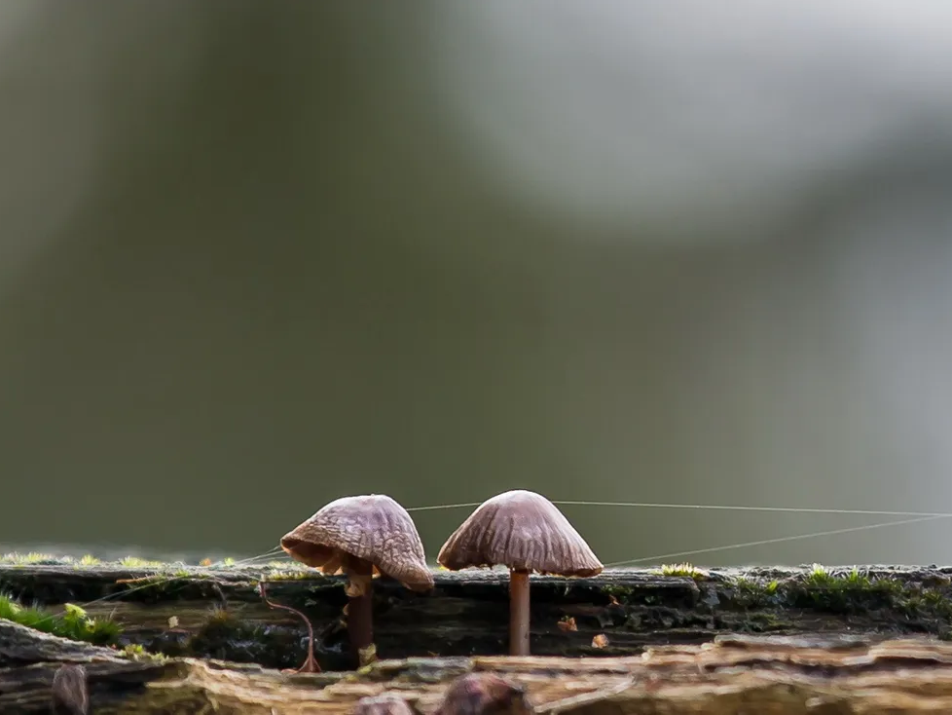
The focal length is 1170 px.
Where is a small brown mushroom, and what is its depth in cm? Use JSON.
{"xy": [361, 554], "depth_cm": 13.9}
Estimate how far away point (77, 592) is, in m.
0.152
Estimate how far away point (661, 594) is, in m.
0.150
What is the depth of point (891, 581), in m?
0.147
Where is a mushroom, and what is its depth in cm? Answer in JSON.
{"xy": [520, 549], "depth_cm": 14.2}
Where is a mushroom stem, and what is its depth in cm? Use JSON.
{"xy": [360, 608], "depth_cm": 14.5}
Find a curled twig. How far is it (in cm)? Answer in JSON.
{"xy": [311, 641], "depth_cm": 14.1}
